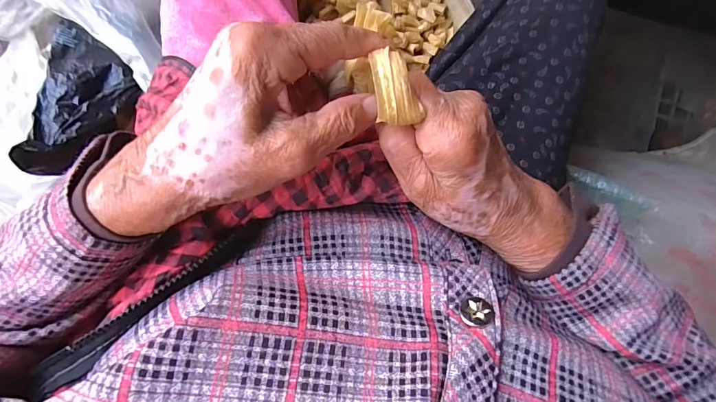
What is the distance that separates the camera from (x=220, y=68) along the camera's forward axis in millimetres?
168

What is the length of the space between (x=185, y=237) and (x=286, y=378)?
0.10m

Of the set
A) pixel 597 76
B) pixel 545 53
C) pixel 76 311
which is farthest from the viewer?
pixel 597 76

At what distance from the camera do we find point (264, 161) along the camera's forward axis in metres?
0.18

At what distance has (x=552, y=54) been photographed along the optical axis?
1.279ft

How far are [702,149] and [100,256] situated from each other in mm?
1008

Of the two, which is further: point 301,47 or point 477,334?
point 477,334

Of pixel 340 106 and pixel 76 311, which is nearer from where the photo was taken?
pixel 340 106

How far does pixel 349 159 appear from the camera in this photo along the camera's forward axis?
249mm

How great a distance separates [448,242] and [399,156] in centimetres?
7.9

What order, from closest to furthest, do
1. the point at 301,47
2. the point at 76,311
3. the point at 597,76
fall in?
1. the point at 301,47
2. the point at 76,311
3. the point at 597,76

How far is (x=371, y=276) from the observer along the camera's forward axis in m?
0.21

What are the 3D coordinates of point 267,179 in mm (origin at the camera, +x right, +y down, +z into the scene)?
(-41, -10, 181)

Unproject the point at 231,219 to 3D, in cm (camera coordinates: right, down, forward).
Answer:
(-7.6, 1.1, 23.9)

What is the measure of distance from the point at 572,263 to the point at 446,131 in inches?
4.55

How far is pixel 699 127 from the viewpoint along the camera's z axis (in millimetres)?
938

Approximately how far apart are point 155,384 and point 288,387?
53 mm

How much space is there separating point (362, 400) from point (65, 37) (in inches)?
30.26

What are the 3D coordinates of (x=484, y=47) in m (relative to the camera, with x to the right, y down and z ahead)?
(0.133, -0.161, 0.413)

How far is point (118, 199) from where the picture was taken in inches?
7.10

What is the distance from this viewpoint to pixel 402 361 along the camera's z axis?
18.8cm

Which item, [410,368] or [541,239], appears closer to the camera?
[410,368]

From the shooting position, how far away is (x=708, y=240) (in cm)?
47.8
